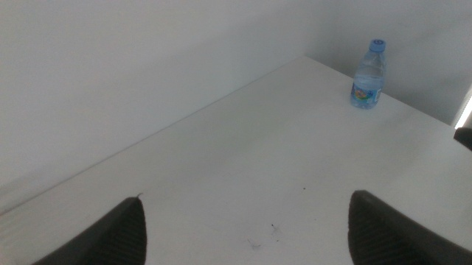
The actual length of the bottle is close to 160 millimeters.
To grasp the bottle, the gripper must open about 57 millimeters.
